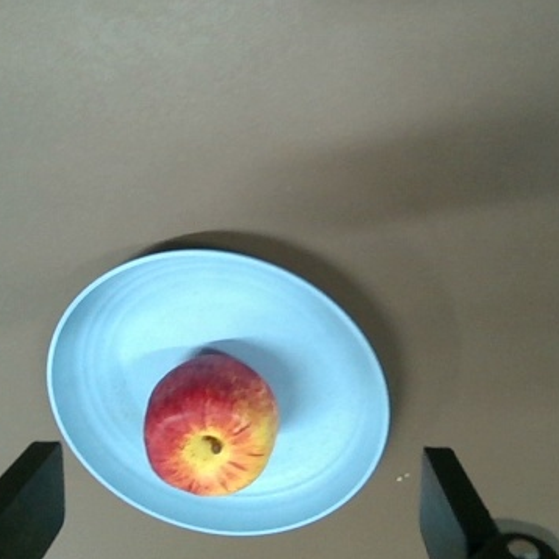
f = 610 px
Operator: quick one: wrist camera frame, up or down for the fingers to point at the light blue plate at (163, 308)
A: down
B: up
Robot: B
Operator: Please estimate how far the light blue plate lies ahead of the gripper tips along its pointing axis.
A: 4.2 cm
B: 2.0 cm
C: 18.7 cm
D: 8.8 cm
Robot: C
Operator: What is the Euclidean distance from the gripper fingertips to the apple?
A: 7.1 cm
B: 14.1 cm
Robot: B
Operator: Say whether the arm needs to shift left or right to align with the light blue plate.
A: left
B: right
Robot: A
